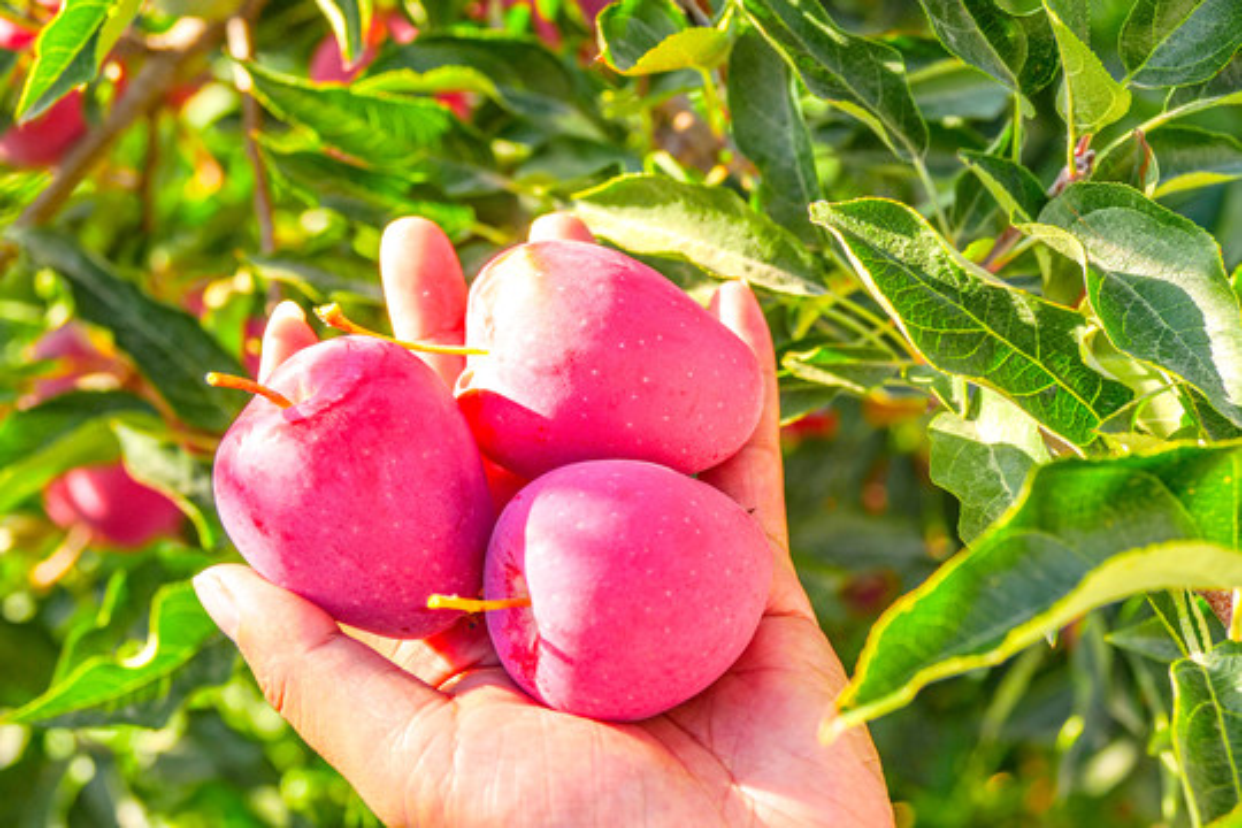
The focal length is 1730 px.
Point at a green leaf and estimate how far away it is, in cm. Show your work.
Position in the image: (974, 318)
Edges: (819, 203), (1105, 417)
Apparent span = √((1105 - 819)² + (417 - 203)²) = 357 px
Real span ≈ 6.3 cm
Depth = focal length × real span / apparent span = 1730 × 6.3 / 357 = 30.5 cm
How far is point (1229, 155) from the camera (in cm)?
35.4
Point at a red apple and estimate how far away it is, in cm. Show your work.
Position in the image: (601, 364)
Edges: (468, 327), (760, 408)
Apparent span = √((760 - 468)² + (408 - 327)²) = 303 px
Real span ≈ 6.1 cm
Depth = focal length × real span / apparent span = 1730 × 6.1 / 303 = 34.8 cm
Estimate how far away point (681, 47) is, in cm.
35.7
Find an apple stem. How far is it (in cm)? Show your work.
Position in the image: (359, 330)
Edges: (316, 313), (486, 355)
Apparent span = √((486 - 316)² + (355 - 313)²) = 175 px
Real span ≈ 3.5 cm
Depth = focal length × real span / apparent span = 1730 × 3.5 / 175 = 34.6 cm
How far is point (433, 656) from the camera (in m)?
0.370
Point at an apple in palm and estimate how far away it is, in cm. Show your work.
Position in the image: (357, 486)
Edges: (286, 362), (440, 629)
Apparent span = √((440 - 286)² + (629 - 362)²) = 308 px
Real span ≈ 5.9 cm
Depth = focal length × real span / apparent span = 1730 × 5.9 / 308 = 33.1 cm
